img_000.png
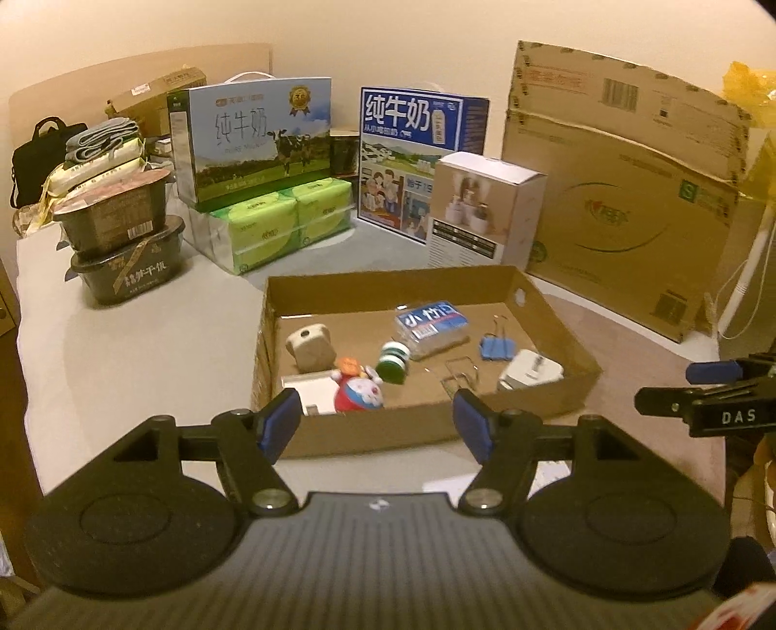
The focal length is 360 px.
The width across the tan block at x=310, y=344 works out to 42 millimetres.
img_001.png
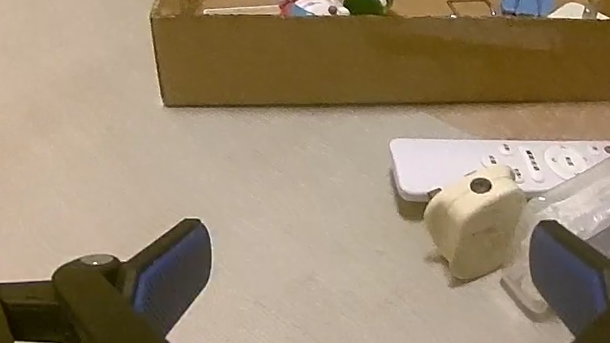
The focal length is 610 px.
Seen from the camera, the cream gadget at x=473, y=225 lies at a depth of 248 millimetres.
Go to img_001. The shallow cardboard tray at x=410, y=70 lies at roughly 346 millimetres from the camera.
